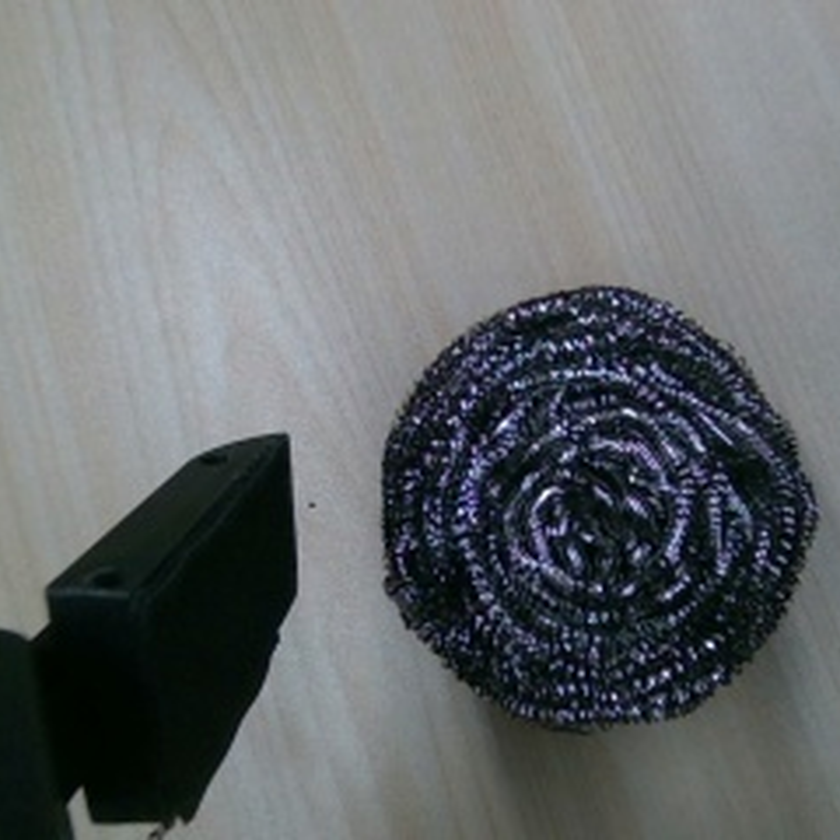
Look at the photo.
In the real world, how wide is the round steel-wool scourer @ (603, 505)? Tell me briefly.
The round steel-wool scourer @ (603, 505) is approximately 58 mm in width.
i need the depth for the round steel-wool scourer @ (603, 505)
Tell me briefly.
The distance from the camera to the round steel-wool scourer @ (603, 505) is 96 mm.
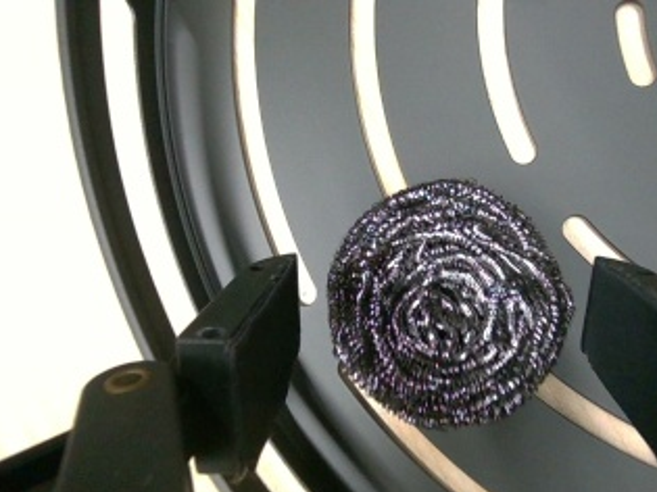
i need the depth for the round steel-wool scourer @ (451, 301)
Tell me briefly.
The distance from the camera to the round steel-wool scourer @ (451, 301) is 102 mm.
